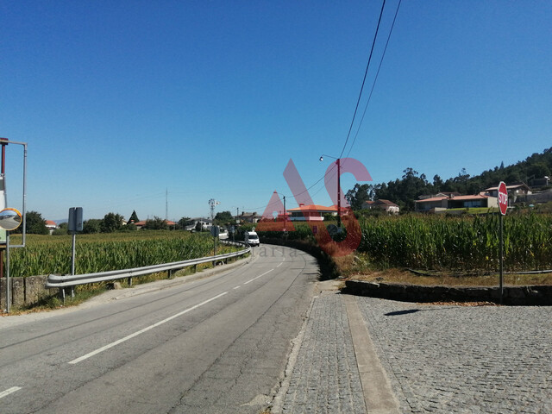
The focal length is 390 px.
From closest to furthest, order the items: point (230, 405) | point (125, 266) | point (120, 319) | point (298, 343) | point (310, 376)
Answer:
point (230, 405) < point (310, 376) < point (298, 343) < point (120, 319) < point (125, 266)

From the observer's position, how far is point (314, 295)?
14406mm

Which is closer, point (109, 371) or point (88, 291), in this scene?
point (109, 371)

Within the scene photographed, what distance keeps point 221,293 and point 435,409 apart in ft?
37.2

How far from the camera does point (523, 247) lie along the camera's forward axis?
1426 centimetres

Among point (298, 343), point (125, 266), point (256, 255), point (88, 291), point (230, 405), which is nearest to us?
point (230, 405)

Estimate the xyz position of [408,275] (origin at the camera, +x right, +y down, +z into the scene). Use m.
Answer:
(5.01, 2.59, 14.63)

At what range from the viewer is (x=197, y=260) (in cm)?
2392

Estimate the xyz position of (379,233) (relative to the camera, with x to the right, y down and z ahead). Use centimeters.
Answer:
(596, 151, 2220)

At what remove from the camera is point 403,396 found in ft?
14.8

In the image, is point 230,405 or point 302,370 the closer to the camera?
point 230,405

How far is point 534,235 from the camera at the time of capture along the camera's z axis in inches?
563

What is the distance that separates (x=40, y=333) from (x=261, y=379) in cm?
534

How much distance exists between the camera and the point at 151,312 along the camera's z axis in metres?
10.5

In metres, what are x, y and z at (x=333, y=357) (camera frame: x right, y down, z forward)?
(0.95, 2.48, 6.39)

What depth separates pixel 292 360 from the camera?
6297 millimetres

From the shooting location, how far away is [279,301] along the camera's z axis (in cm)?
1292

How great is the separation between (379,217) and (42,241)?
118 ft

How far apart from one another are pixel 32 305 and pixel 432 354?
1102 cm

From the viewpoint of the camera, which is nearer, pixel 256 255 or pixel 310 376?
pixel 310 376

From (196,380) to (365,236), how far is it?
2046 cm

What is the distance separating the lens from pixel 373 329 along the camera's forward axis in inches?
325

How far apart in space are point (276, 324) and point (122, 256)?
46.4 feet
